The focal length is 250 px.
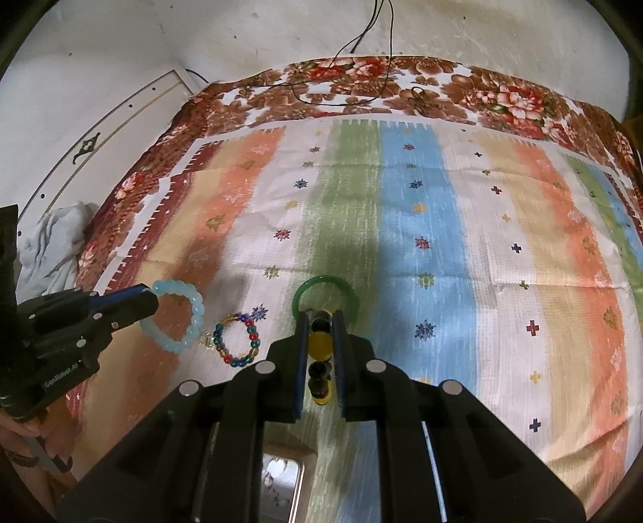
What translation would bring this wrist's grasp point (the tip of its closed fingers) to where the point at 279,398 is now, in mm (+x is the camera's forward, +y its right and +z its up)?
(-62, -14, -6)

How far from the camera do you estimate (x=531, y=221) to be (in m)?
0.282

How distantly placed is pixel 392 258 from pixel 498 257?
0.149 m

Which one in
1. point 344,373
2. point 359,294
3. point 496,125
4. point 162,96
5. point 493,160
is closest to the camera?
point 344,373

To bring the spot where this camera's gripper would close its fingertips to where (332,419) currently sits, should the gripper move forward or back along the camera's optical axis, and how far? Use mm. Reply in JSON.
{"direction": "forward", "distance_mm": 76}

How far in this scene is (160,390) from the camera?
0.231 meters

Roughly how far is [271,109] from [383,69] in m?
0.412

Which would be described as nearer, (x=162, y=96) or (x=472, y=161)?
(x=472, y=161)

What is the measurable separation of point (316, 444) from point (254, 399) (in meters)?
0.191

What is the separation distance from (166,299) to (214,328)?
0.107 m

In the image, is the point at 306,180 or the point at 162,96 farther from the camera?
the point at 162,96

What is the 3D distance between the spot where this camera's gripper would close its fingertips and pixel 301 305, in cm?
15.6

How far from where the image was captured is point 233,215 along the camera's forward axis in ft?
1.285

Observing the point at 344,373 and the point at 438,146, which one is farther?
the point at 438,146

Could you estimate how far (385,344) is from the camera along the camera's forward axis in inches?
9.48

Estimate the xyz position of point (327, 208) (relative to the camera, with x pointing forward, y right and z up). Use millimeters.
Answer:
(363, 9, 78)

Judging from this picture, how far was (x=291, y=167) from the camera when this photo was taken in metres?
0.441

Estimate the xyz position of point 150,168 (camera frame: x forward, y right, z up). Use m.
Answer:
(0.584, -0.525, 0.282)

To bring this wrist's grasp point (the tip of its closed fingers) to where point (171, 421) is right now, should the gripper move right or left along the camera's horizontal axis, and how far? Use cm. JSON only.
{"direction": "left", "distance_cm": 4.4}

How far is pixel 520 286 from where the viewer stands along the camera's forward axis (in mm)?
236

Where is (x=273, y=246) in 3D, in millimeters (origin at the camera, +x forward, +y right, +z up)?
(338, -66, 19)

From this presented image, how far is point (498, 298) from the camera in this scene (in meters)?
0.236

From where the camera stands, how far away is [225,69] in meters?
0.803

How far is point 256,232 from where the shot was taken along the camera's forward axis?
1.177 ft

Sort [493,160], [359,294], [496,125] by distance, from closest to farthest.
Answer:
[359,294]
[493,160]
[496,125]

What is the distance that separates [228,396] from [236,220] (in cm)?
35.4

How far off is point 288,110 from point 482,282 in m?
0.639
